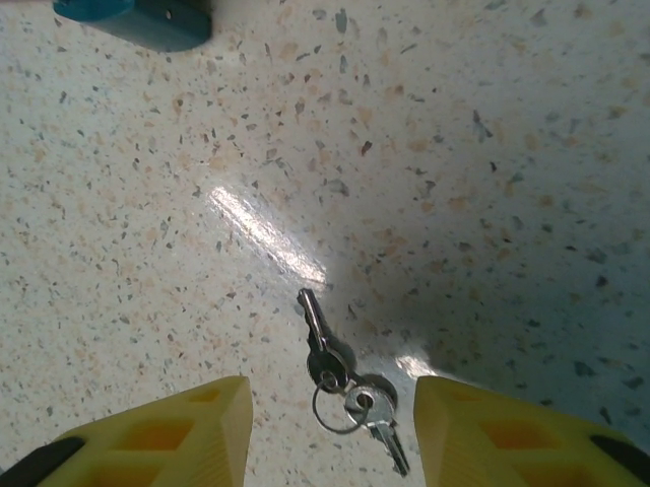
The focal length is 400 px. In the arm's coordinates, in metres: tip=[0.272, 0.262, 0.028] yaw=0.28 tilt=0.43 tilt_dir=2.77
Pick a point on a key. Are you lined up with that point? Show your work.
Key: at (362, 398)
Where the gripper would land: (355, 359)
Offset right in the picture ≈ 0.002 m
Offset up in the picture ≈ -0.011 m
Picture right, in the arm's axes = (cos(yaw), sin(yaw)) = (cos(0.28), sin(0.28)) = (0.961, 0.276)
Picture up, in the arm's axes = (-sin(yaw), cos(yaw)) = (-0.276, 0.961)
Move = offset right · picture right + offset up · picture up = 0.002 · (0.961, 0.276) + (-0.011) · (-0.276, 0.961) = (0.005, -0.010) m
Target = tip + move = (0.272, 0.262) + (0.005, -0.010) = (0.277, 0.252) m
Distance to move = √(0.005² + (-0.010)²) = 0.011 m
Lined up (within 0.02 m)? 0.011 < 0.02, so yes
